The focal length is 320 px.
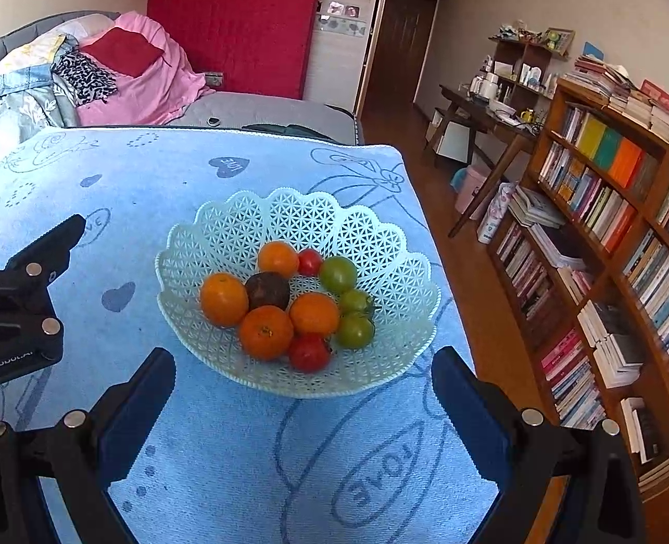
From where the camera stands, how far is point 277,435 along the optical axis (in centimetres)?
19.0

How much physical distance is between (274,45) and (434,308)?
309.3 centimetres

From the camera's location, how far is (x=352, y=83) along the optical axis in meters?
2.969

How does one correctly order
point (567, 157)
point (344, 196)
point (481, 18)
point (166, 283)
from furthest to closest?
point (481, 18) > point (567, 157) > point (344, 196) > point (166, 283)

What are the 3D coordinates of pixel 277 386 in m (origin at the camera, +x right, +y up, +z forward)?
(-0.030, -0.064, 0.168)

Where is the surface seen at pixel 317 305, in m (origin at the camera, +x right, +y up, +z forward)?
(-0.012, -0.024, 0.236)

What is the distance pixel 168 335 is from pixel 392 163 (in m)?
0.474

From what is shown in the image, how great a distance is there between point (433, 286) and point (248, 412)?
16.8cm

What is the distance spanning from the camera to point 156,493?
0.458 feet

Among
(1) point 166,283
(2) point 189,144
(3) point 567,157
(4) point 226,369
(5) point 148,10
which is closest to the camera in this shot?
(4) point 226,369

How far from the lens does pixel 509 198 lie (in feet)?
5.263

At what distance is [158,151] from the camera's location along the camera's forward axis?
0.452m

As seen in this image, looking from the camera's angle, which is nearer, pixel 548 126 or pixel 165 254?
pixel 165 254

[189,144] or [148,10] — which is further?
[148,10]

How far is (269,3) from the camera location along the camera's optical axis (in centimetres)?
212.7

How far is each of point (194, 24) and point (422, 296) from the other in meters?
3.384

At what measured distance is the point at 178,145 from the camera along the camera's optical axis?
478mm

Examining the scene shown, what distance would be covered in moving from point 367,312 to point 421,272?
5.8cm

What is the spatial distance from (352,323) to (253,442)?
11.1 cm

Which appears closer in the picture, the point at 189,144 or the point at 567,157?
the point at 189,144

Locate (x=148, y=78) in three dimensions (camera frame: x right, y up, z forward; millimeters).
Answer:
(-990, 1058, 1295)

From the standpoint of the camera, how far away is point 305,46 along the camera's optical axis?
2443mm

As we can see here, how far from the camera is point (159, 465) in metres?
0.155
